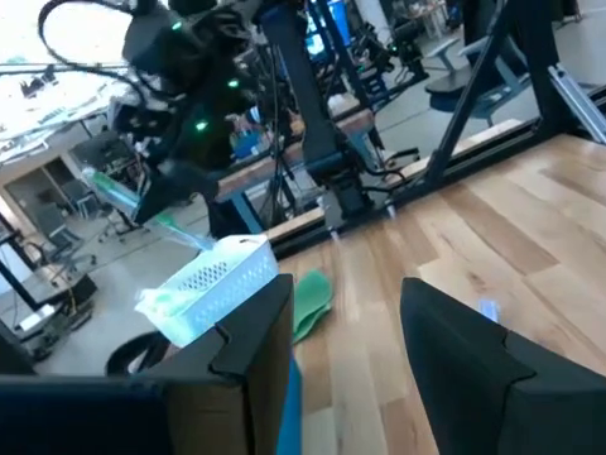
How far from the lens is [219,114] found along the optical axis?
1.464ft

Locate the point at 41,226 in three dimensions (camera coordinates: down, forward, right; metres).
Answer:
(-0.006, 4.684, -2.981)

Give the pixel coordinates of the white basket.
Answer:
(215, 285)

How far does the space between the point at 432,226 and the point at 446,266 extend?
11.0cm

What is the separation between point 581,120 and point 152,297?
0.698 metres

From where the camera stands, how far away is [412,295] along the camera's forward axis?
0.310 ft

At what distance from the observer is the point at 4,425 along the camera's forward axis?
3.5cm

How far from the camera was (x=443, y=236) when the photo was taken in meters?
0.561

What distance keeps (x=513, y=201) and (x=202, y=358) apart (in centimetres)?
58.5

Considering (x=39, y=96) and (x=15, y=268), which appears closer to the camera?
(x=15, y=268)

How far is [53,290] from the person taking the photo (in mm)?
4235

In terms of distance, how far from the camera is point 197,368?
2.38 inches

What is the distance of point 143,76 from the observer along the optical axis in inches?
15.89

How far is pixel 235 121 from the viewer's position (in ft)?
1.505

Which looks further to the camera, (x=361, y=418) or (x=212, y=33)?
(x=212, y=33)

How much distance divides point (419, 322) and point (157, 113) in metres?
0.400

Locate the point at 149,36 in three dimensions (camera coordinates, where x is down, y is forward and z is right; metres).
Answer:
(-0.179, 0.385, -0.143)

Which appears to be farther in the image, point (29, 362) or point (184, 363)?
point (29, 362)
